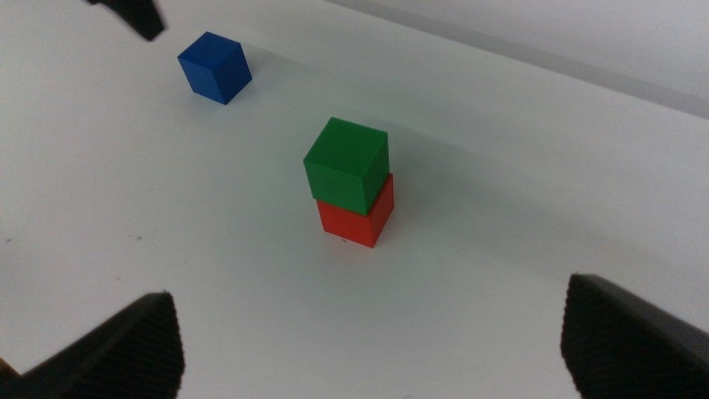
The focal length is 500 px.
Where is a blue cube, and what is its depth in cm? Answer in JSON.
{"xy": [216, 67], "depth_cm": 53.0}
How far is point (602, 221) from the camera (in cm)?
44.5
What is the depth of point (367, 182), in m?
0.382
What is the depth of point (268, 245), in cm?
45.3
